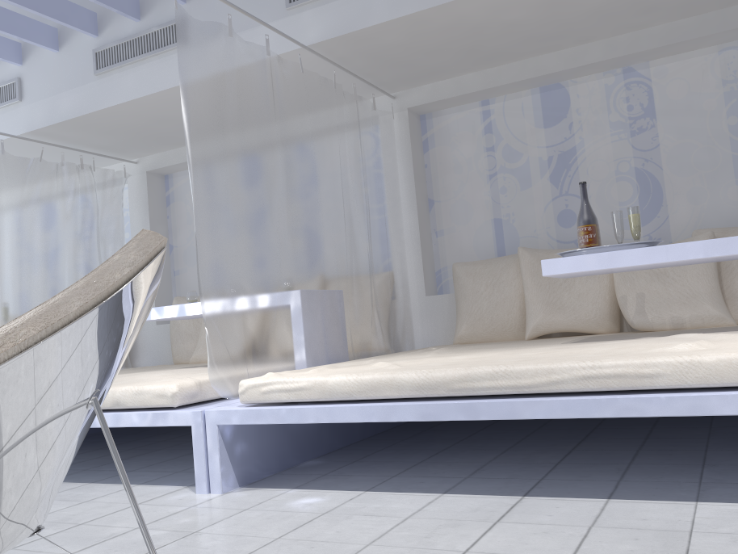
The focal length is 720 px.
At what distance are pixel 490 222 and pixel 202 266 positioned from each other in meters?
2.22

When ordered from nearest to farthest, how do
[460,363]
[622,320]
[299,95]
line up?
[460,363], [299,95], [622,320]

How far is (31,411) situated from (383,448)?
230 cm

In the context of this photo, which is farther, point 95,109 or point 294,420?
point 95,109

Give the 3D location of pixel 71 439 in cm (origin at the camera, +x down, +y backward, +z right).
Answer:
(28, -124, -52)

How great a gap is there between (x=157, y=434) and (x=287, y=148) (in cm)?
213

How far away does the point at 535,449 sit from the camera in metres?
2.90

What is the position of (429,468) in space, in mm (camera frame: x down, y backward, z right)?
(718, -2696, 225)

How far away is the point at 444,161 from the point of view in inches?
180

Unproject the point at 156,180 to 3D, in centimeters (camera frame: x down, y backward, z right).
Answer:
(-75, -554, -166)

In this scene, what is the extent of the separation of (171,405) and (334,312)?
106 cm

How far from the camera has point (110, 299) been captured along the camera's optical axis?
113 cm

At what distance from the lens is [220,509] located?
232 cm

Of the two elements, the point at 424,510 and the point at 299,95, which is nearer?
the point at 424,510

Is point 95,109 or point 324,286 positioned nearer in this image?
point 324,286

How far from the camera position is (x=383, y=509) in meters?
2.15

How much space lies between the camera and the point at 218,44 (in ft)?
9.55

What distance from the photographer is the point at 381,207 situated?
4.17 metres

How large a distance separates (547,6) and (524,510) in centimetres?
245

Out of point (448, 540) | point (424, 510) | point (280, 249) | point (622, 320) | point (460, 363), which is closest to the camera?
point (448, 540)

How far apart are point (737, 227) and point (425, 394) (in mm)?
2283

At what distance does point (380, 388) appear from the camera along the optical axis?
7.57 ft

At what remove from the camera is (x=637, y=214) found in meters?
2.86
